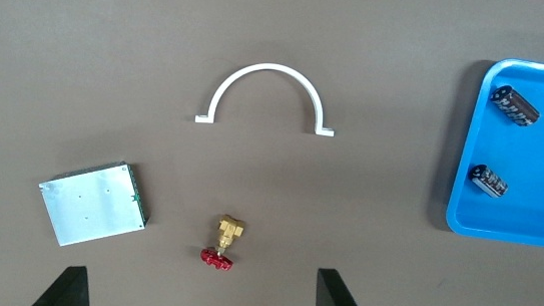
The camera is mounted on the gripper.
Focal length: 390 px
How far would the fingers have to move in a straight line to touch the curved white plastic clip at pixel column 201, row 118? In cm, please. ~39.1 centimetres
